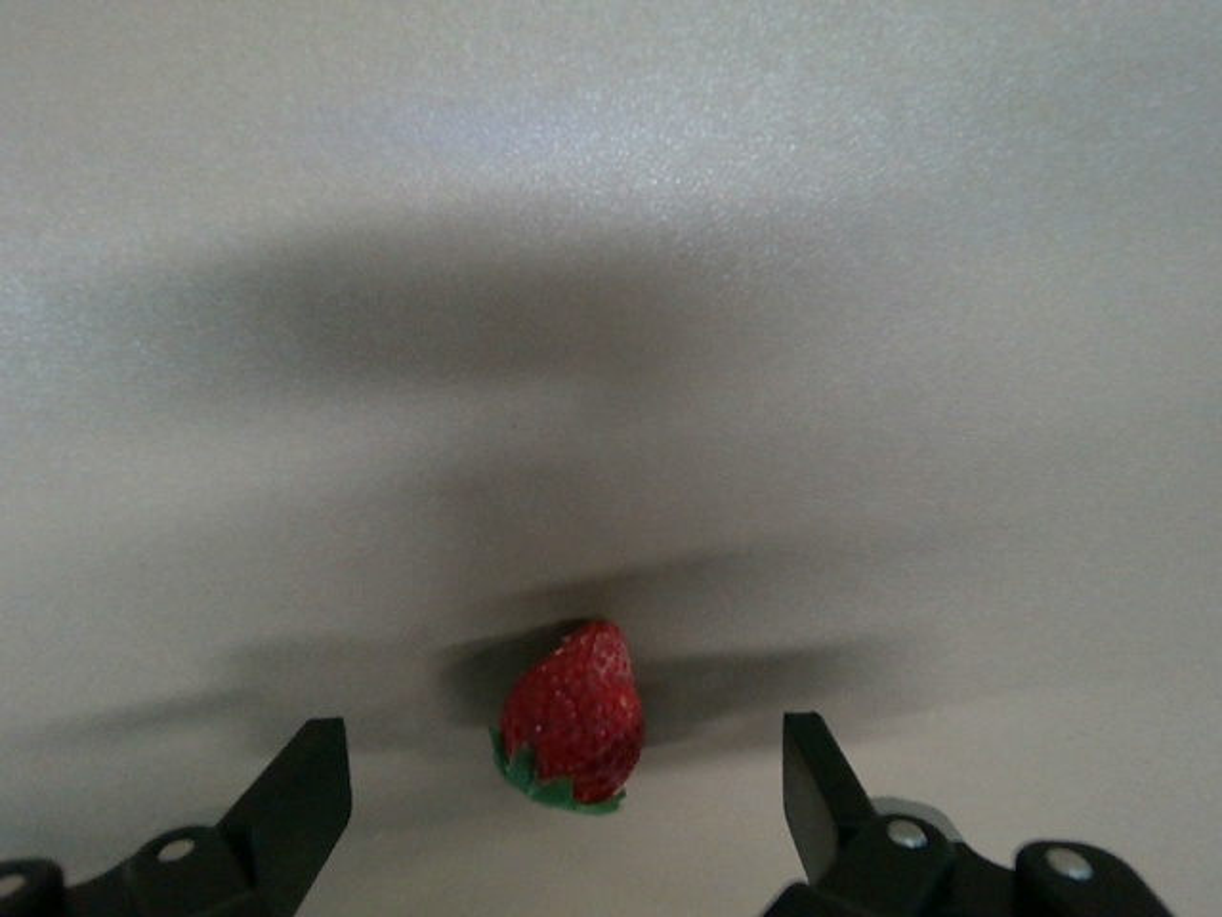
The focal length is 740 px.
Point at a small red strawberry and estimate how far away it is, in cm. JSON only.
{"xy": [569, 736], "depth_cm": 15.4}
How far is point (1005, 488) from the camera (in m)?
0.162
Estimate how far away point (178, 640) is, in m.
0.170
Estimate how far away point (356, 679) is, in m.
0.174
